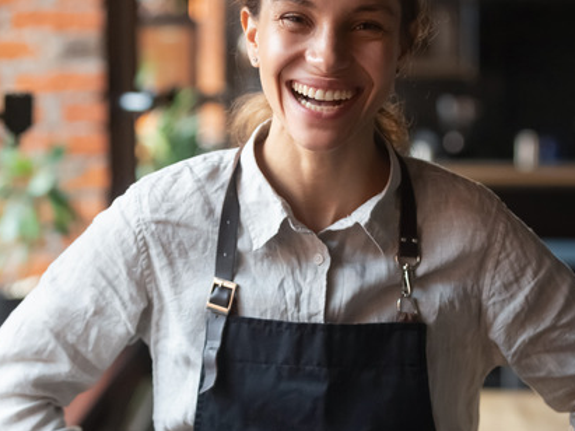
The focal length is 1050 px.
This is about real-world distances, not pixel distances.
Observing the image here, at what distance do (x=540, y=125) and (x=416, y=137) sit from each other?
92 centimetres

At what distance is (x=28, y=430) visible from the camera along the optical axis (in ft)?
3.89

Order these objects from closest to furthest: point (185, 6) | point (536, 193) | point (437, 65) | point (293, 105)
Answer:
point (293, 105) → point (185, 6) → point (536, 193) → point (437, 65)

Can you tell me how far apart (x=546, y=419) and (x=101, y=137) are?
1.55 m

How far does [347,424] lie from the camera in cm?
119

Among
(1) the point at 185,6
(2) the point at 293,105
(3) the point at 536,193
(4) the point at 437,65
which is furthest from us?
(4) the point at 437,65

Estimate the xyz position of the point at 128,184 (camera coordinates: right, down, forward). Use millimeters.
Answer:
(-439, -87, 2871)

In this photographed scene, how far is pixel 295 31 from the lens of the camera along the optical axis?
3.79ft

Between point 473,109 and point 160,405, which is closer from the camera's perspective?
point 160,405

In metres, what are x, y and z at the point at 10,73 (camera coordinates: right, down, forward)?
(-0.86, -0.44, 3.24)

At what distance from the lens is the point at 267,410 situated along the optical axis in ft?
3.94

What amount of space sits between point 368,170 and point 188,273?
0.84 ft

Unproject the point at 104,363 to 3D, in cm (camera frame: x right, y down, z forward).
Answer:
(-21, 17, 122)

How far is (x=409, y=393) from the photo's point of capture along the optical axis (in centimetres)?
120

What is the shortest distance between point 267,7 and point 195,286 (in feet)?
1.08

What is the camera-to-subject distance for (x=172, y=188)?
1223 mm

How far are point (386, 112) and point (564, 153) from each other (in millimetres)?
5846

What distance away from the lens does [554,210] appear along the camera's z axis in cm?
575

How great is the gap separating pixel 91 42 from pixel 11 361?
2.04 m

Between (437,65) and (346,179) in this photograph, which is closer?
(346,179)

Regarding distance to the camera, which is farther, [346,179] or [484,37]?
[484,37]

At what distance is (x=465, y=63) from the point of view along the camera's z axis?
269 inches

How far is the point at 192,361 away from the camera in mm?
1230
